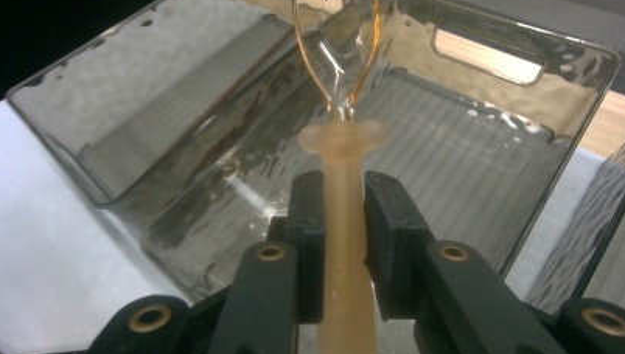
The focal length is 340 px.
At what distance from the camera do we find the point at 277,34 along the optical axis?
37.0cm

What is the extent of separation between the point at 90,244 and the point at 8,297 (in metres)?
0.064

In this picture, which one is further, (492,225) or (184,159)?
(492,225)

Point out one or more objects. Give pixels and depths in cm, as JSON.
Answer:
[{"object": "spoon", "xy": [345, 222], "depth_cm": 8.7}]

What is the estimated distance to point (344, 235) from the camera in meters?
0.086

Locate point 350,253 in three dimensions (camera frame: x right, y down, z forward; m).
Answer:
(0.010, 0.019, 0.085)

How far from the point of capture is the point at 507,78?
0.260 m

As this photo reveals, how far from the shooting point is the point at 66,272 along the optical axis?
255mm

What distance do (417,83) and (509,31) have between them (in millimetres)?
88

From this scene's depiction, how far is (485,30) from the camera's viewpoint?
0.796 ft

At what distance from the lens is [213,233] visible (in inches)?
10.01

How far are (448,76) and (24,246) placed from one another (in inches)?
14.98

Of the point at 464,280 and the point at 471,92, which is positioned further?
the point at 471,92

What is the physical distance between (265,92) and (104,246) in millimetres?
174

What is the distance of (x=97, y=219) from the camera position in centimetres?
27.7

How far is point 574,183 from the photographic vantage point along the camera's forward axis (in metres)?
0.242

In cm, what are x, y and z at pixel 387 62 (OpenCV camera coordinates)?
(7.2, -10.8, 31.9)

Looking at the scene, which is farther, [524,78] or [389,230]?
[524,78]
